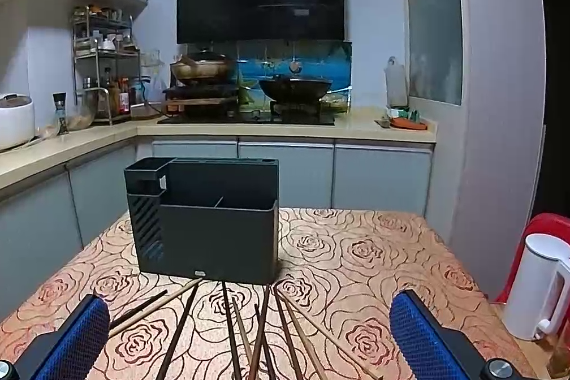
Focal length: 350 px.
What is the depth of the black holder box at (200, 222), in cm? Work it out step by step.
Actual size: about 16.9 cm
Opposite edges: (200, 276), (202, 159)
Size in pixels = sqrt((202 - 200)^2 + (276 - 159)^2) = 117 px
Depth = focal length * actual size / size in pixels = 350 * 16.9 / 117 = 50.6 cm
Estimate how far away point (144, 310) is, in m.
0.42
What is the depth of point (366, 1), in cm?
151.4
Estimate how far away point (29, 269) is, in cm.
82.9
